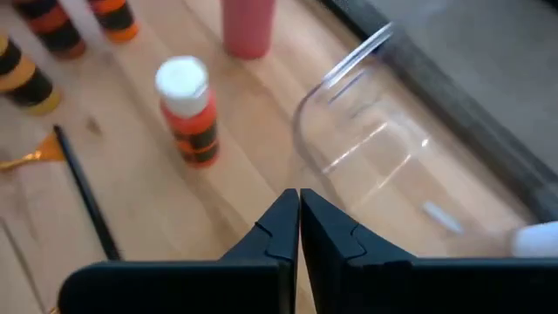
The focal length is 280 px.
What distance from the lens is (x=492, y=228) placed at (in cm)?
24.9

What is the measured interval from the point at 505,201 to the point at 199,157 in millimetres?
279

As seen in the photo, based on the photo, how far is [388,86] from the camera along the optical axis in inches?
11.78

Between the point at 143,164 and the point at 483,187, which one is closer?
the point at 143,164

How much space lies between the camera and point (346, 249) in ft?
0.209

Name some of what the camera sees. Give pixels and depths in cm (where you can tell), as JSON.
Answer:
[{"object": "clear tray", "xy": [375, 166]}, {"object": "red-orange bottle", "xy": [188, 108], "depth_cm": 16.0}]

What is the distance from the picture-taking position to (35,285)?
0.624ft

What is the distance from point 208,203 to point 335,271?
17.3 centimetres

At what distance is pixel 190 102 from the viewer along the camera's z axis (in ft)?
0.513

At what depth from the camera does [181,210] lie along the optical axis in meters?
0.222

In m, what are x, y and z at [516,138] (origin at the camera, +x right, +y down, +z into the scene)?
(0.232, -0.016, 0.273)

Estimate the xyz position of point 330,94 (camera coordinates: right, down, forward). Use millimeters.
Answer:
(53, -60, 285)

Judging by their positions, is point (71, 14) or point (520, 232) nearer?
point (520, 232)

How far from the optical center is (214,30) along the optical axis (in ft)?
0.980

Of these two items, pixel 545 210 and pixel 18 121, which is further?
pixel 545 210

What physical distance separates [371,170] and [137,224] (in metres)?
0.201

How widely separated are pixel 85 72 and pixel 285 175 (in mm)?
207

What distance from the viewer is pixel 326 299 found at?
0.078 meters
